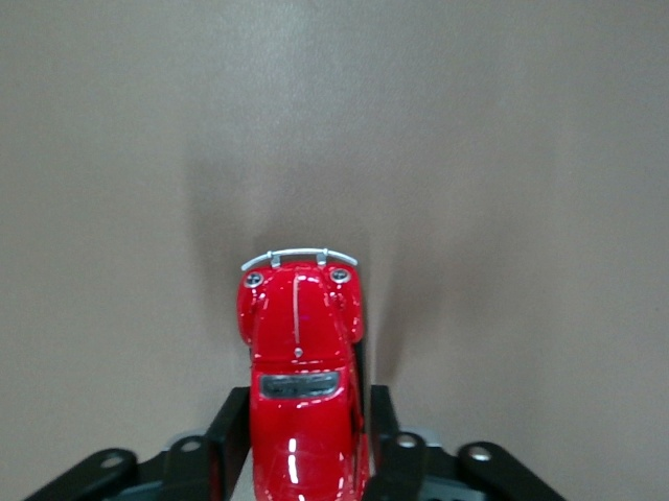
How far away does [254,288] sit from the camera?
14.0 centimetres

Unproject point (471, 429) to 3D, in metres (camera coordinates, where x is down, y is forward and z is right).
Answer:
(0.073, 0.168, 0.056)

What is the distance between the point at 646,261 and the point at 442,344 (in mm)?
87

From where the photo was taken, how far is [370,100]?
0.15m

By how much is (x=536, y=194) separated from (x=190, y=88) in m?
0.14

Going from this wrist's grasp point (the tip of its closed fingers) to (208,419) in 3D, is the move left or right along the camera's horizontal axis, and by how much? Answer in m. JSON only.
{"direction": "left", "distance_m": 0.044}

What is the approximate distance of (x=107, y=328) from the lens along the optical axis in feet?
0.54

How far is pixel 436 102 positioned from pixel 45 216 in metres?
0.16

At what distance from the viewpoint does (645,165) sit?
154 mm

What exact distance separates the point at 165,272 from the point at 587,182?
16.9 cm

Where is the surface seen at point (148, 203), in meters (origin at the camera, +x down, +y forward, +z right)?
(-0.020, 0.157, -0.074)

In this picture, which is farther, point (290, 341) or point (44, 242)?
point (44, 242)

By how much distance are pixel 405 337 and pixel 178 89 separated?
130mm

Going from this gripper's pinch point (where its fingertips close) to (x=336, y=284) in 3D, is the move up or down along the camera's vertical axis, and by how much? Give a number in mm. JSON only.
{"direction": "up", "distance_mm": 52}

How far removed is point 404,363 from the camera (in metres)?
0.17

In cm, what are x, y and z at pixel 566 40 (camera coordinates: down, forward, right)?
(-7.9, 14.8, 8.4)

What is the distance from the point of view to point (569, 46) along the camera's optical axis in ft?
0.49

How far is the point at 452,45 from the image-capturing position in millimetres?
149

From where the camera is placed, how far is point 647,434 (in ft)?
0.55

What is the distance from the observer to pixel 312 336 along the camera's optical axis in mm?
135

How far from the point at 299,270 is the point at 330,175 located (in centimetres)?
4.1

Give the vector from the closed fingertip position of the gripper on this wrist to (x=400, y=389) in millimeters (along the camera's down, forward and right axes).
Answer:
(-7, 2, 36)

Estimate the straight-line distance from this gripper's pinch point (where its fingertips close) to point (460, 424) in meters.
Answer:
0.06

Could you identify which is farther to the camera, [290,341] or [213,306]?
[213,306]
